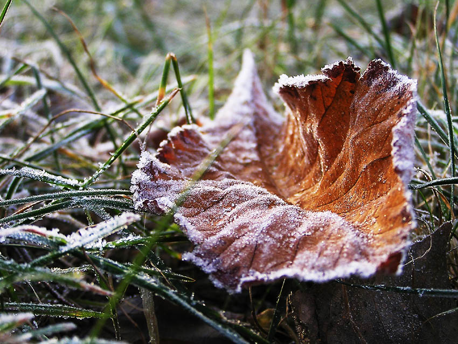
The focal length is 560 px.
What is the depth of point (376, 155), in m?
0.121
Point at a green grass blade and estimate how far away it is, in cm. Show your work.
Location: (210, 66)
Endpoints: (203, 7), (212, 119)
Apparent size = sqrt((212 - 203)^2 + (119 - 7)^2) = 112 px
Real size: about 4.0 cm
Depth = focal length * real size / apparent size = 560 * 4.0 / 112 = 20.0 cm
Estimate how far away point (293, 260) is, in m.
0.113
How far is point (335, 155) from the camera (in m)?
0.134
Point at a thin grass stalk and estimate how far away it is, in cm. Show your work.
Location: (446, 111)
Endpoints: (437, 3), (453, 210)
Apparent size = sqrt((453 - 437)^2 + (210 - 3)^2) = 208 px
Real size: about 5.3 cm
Depth = focal length * real size / apparent size = 560 * 5.3 / 208 = 14.3 cm
